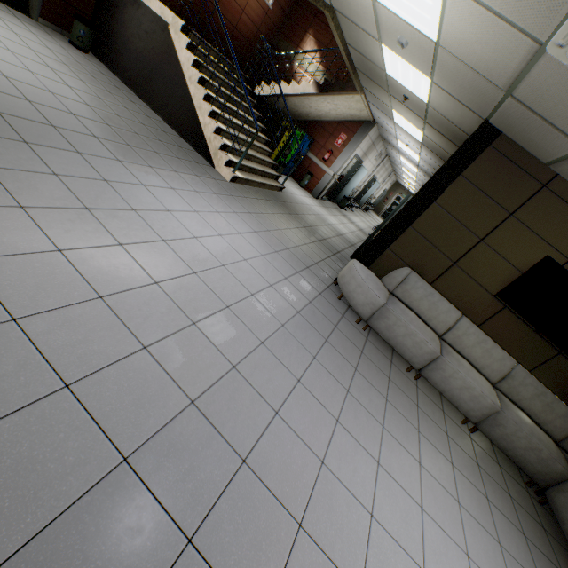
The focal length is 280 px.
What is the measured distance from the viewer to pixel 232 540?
1475 millimetres

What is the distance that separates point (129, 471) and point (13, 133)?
3.34 metres

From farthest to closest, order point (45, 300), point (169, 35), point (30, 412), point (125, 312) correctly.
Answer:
point (169, 35), point (125, 312), point (45, 300), point (30, 412)

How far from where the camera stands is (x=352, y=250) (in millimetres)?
8508

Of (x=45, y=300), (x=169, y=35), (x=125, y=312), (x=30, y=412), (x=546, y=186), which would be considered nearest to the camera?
(x=30, y=412)

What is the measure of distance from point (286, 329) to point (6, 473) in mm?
2368

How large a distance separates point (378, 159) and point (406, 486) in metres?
14.9

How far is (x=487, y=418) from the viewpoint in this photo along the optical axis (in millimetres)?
4078

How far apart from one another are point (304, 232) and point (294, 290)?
115 inches

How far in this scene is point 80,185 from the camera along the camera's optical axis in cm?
283

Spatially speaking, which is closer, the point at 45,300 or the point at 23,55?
the point at 45,300

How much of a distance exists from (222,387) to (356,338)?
2.56m

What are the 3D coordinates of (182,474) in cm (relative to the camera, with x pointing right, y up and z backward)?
(-56, -104, -155)

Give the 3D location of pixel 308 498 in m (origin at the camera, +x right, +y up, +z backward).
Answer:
(0.16, -1.43, -1.90)

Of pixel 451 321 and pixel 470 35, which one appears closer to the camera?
pixel 470 35

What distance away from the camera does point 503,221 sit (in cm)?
424

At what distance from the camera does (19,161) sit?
254 centimetres

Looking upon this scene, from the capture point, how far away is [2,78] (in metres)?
3.39

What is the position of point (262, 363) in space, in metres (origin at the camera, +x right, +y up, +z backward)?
(-0.20, -0.72, -2.57)

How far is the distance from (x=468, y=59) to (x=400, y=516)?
15.0ft

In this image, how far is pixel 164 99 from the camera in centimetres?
623

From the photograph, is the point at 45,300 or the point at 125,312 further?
the point at 125,312

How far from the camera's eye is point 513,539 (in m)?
2.97
